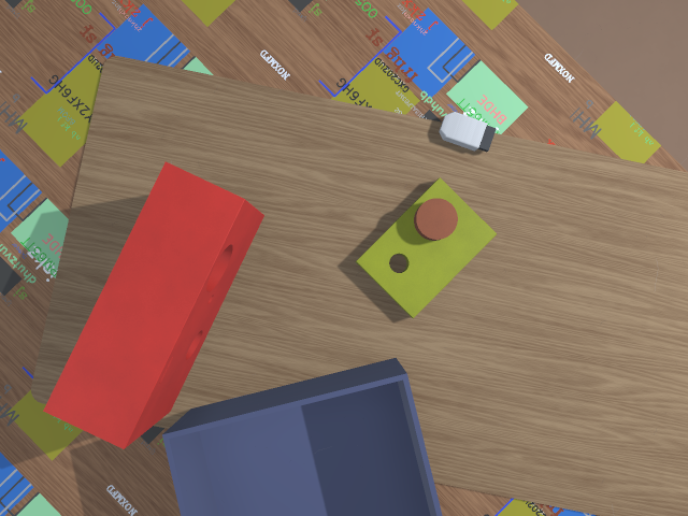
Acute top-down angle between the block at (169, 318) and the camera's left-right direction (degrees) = 65
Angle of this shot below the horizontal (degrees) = 88
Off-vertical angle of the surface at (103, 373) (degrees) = 90
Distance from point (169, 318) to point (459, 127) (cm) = 28.9
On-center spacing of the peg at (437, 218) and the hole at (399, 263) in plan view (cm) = 4.8
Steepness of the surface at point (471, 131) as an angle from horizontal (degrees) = 0
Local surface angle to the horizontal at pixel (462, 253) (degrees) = 0
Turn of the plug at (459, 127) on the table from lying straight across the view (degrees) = 20
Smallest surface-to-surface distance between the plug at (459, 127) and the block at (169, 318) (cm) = 17.3
